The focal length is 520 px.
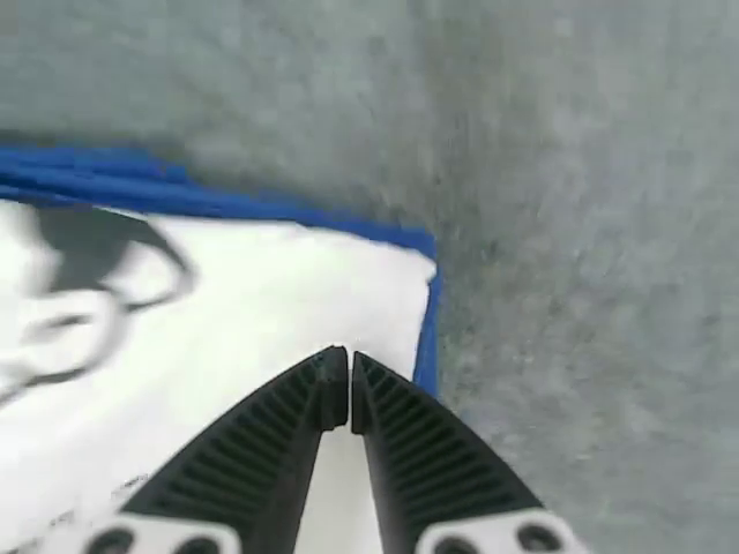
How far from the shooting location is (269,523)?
82 millimetres

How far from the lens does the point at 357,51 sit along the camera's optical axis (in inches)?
7.39

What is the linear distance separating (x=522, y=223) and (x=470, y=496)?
15.3 cm

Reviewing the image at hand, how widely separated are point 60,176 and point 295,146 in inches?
2.79

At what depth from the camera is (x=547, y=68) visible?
22.1cm

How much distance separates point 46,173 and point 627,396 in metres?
0.25

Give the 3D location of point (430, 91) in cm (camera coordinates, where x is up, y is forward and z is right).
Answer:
(7.1, 20.0, 1.9)

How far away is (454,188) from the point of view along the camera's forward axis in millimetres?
205

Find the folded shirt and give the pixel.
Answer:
(218, 334)

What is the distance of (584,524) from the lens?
23.8 cm

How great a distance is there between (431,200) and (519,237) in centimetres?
4.4

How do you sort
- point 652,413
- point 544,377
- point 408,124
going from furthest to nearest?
point 652,413
point 544,377
point 408,124

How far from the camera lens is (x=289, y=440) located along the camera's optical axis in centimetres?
9.9

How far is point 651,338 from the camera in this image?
0.25 m

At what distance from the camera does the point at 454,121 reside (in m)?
0.20

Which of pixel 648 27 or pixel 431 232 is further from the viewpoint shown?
pixel 648 27

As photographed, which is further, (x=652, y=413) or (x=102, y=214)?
(x=652, y=413)

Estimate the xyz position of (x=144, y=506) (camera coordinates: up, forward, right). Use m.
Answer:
(-0.034, 0.078, -0.035)
